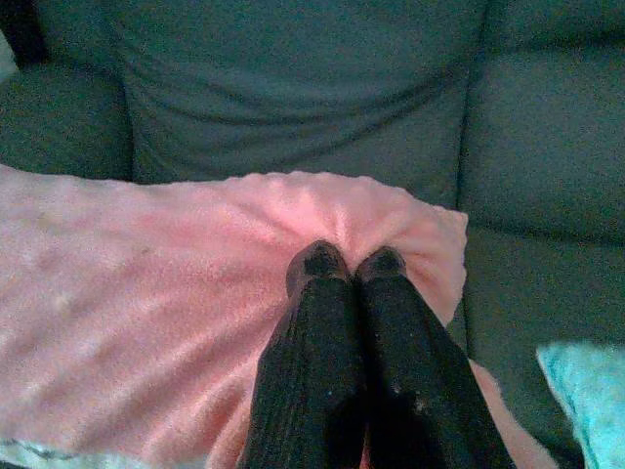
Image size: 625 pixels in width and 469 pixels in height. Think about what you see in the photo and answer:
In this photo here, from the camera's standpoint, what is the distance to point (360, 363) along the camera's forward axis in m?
0.061

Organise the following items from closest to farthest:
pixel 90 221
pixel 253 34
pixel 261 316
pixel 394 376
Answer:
pixel 394 376 < pixel 261 316 < pixel 90 221 < pixel 253 34

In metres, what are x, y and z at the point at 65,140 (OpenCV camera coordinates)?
(-0.332, -0.123, 0.528)

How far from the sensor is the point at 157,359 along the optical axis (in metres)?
0.100

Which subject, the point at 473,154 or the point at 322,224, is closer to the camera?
the point at 322,224

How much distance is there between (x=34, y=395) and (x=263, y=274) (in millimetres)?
63

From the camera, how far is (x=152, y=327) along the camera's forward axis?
4.14 inches

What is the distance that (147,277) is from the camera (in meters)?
0.113

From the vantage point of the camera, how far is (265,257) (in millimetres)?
115

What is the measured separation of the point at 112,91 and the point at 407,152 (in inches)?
18.03

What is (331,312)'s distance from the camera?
68 millimetres

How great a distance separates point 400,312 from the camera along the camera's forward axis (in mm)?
70

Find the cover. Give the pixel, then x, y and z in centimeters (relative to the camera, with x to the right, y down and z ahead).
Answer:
[196,264], at (-3.4, 0.9, 11.4)

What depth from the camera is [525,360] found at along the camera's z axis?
39.2 cm

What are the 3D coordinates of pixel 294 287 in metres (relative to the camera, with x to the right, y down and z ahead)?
(-0.004, 0.012, 0.085)

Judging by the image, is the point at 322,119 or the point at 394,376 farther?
the point at 322,119

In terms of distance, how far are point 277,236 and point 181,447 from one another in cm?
5.8

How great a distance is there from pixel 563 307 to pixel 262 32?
1.485 feet
